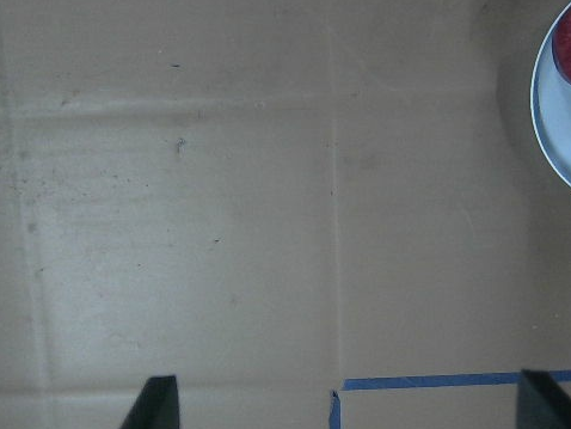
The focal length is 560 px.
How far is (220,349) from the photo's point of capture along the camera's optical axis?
46.5 cm

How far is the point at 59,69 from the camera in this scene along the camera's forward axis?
0.427m

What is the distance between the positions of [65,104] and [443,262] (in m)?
0.323

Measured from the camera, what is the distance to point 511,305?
17.76 inches

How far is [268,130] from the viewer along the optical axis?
0.432 m

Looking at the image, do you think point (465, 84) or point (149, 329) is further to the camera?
point (149, 329)

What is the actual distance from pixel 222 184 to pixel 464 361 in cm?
24.5

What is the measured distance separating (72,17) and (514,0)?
33.5 centimetres

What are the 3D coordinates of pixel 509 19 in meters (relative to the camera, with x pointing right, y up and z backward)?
(0.170, 0.148, -0.410)

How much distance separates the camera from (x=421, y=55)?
41.7 cm

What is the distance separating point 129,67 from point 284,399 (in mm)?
296

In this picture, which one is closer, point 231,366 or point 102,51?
point 102,51

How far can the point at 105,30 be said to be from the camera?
1.382 ft

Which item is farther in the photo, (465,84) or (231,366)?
(231,366)

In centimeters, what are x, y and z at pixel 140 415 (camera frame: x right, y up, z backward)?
(-3.2, -4.4, -12.7)

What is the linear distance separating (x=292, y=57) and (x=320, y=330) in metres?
0.220

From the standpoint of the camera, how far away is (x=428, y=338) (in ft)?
1.504

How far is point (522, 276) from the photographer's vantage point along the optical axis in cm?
44.6

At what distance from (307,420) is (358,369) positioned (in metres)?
0.061

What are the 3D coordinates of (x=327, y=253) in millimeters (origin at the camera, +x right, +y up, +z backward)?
(34, -32, -448)

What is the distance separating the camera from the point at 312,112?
1.404 ft
